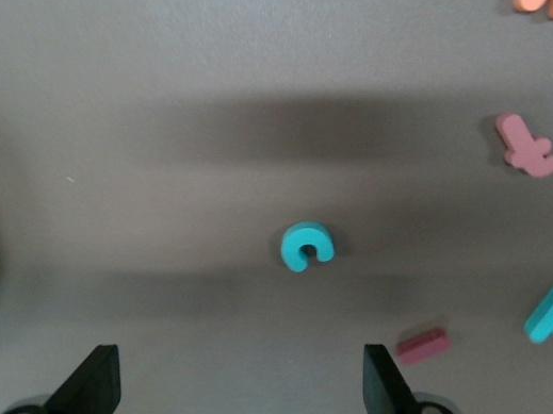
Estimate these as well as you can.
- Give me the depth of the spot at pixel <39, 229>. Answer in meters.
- 0.211 m
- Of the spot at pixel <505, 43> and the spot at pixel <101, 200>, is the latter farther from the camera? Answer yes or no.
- yes
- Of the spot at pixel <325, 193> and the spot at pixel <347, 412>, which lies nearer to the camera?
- the spot at pixel <325, 193>
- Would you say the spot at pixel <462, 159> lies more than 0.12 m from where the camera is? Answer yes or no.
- yes
